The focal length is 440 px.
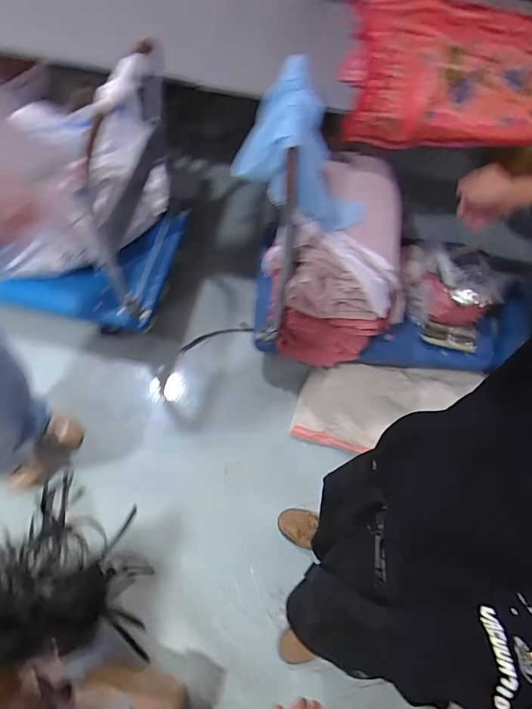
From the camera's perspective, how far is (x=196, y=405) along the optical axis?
1.57 m

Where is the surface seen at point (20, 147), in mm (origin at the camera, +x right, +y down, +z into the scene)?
(-822, -693, 1455)

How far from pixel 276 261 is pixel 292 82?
48.5cm

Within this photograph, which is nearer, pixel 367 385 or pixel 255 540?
pixel 255 540

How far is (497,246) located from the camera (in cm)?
154.2

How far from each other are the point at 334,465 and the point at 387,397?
1.054ft

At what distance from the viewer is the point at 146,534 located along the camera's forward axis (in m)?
1.34

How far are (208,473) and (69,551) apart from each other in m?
0.46

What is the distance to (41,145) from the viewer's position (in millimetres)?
1451

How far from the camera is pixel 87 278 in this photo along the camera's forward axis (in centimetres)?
146.0

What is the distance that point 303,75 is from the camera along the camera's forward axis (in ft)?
3.51

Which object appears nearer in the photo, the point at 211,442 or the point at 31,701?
the point at 31,701

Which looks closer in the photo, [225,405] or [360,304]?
[360,304]

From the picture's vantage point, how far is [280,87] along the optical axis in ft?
3.40

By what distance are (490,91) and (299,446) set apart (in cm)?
123.9

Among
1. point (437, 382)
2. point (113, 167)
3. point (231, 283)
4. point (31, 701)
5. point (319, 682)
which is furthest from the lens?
point (231, 283)

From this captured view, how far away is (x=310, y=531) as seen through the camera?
4.304ft

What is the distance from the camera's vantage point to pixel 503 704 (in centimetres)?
25.7

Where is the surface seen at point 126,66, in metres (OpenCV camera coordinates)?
(-0.349, -0.721, 1.092)

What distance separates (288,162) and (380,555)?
843mm

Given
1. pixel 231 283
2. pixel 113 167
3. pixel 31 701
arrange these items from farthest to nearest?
pixel 231 283 → pixel 113 167 → pixel 31 701

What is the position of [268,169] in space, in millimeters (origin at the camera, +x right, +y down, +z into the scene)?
(6, -439, 1035)

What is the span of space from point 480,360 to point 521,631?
1.38 m
